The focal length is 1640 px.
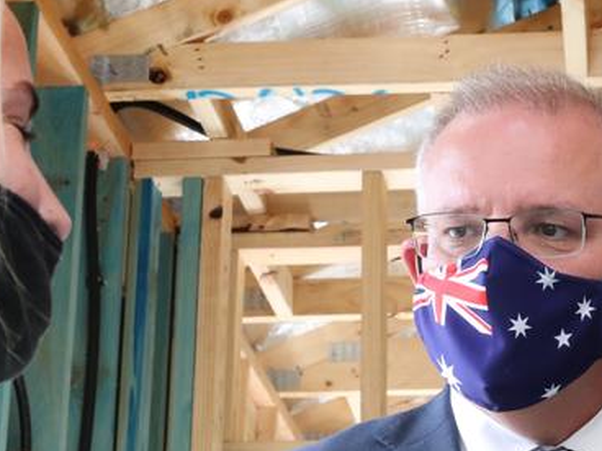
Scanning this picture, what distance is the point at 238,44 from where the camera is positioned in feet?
14.9

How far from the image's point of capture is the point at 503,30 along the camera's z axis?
15.9 ft

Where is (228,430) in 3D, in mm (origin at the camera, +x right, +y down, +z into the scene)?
(-239, 675, 5395)

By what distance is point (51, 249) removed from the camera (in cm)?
152

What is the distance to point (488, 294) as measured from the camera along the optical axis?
2115mm

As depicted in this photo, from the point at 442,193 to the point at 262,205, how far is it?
10.4 feet

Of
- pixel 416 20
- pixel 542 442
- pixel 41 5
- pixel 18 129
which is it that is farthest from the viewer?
pixel 416 20

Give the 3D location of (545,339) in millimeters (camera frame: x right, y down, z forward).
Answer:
(313, 145, 2107)

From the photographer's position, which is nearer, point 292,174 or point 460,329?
point 460,329

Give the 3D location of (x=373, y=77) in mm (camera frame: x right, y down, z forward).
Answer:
(200, -407, 4516)

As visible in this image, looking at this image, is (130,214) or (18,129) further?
(130,214)

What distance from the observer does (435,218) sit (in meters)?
2.19

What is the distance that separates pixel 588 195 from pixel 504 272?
7.0 inches

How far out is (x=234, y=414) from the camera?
5493 millimetres

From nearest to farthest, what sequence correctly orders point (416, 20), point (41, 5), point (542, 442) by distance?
point (542, 442)
point (41, 5)
point (416, 20)

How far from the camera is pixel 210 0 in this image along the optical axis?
176 inches

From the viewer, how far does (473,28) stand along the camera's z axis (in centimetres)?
491

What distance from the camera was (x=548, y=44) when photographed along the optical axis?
15.0 ft

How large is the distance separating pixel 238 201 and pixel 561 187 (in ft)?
10.6

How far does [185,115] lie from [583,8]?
137cm

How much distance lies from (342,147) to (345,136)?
0.27 m

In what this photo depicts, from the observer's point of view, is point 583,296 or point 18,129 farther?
point 583,296

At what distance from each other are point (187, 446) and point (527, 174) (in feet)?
9.40
